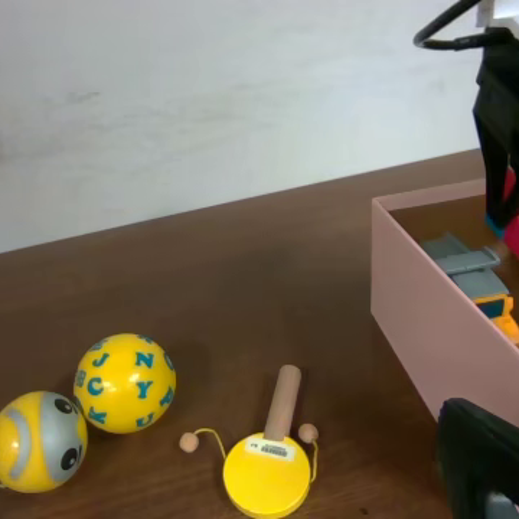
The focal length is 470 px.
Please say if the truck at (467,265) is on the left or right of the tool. right
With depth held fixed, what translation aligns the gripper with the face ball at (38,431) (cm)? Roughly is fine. 10 cm to the left, 13 cm down
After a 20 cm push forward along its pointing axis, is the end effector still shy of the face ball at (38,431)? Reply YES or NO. NO
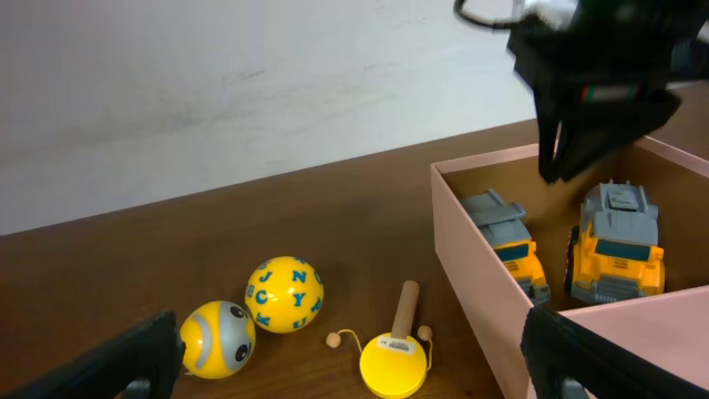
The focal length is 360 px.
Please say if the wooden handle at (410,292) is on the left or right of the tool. right
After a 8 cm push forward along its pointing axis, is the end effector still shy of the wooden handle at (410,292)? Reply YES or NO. YES
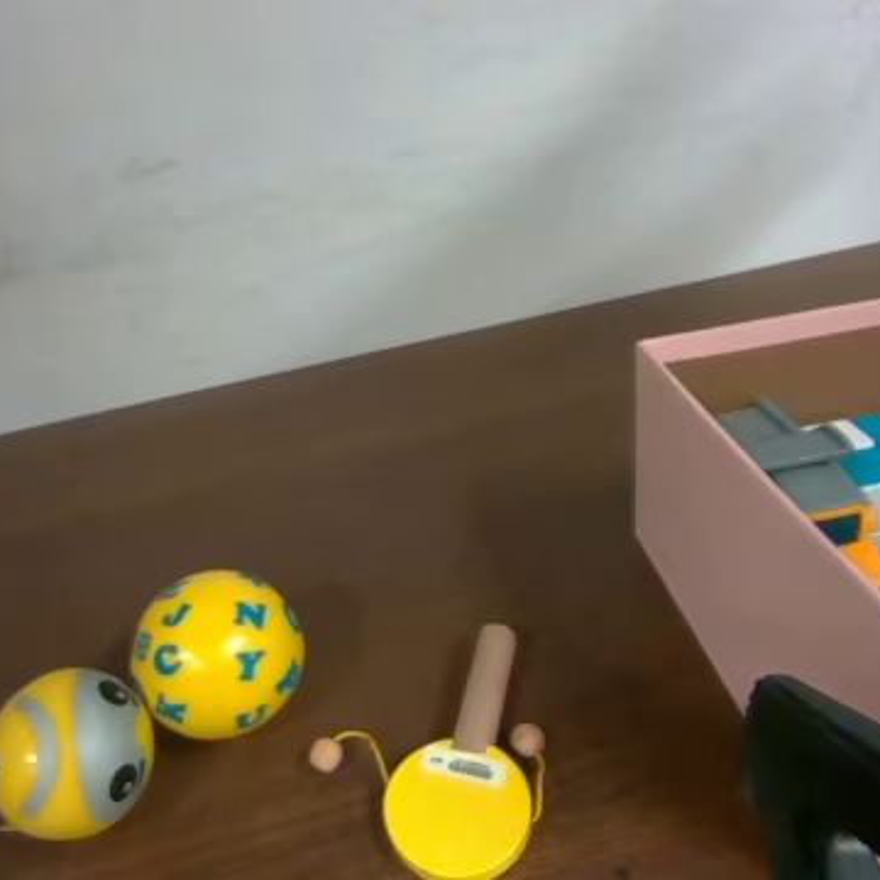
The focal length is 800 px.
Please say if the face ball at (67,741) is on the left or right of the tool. left
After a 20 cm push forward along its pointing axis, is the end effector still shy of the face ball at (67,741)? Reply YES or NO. NO
